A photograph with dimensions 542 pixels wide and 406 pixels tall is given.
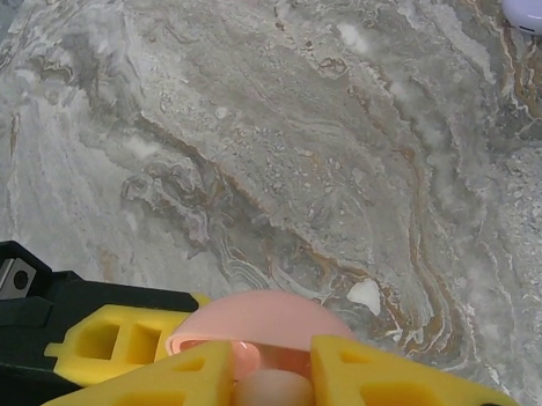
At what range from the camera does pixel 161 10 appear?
418 millimetres

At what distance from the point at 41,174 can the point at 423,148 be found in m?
0.358

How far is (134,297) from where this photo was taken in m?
0.126

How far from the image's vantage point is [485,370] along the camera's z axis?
0.238 metres

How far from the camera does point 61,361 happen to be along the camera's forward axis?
0.114m

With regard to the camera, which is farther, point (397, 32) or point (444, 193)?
point (397, 32)

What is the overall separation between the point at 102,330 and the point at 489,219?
215 millimetres

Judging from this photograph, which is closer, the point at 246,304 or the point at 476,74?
the point at 246,304

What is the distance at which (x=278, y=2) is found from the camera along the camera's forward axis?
0.358 m

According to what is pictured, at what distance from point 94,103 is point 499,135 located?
350 millimetres

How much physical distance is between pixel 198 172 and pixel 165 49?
132mm

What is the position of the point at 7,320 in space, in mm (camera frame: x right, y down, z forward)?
(-71, 32, 121)

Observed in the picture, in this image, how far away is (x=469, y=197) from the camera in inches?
10.29

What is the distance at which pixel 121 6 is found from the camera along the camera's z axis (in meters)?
0.448

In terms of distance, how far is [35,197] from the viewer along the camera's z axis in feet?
1.427

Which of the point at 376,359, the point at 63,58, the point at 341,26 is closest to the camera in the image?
the point at 376,359

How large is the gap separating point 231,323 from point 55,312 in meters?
0.055

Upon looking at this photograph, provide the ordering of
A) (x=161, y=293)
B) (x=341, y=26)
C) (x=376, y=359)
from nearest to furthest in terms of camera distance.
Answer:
(x=376, y=359), (x=161, y=293), (x=341, y=26)

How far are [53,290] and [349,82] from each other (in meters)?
0.234

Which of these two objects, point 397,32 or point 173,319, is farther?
point 397,32

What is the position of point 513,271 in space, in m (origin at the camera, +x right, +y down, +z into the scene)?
(0.130, 0.037, 0.243)

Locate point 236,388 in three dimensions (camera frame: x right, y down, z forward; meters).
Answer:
(-0.006, 0.035, 0.086)

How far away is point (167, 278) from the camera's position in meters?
0.343
